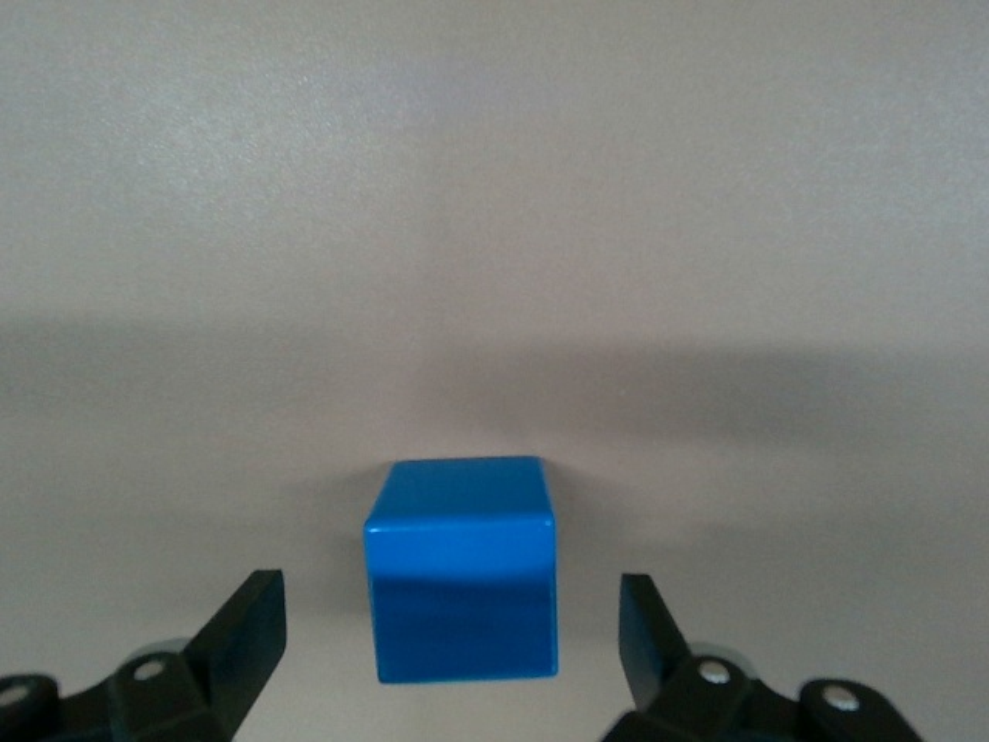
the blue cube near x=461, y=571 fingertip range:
8mm
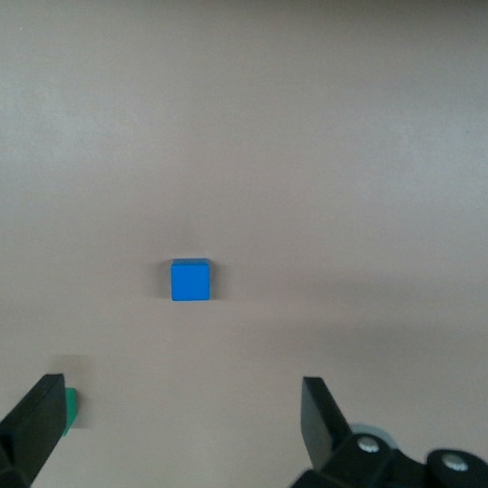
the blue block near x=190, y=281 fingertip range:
373mm
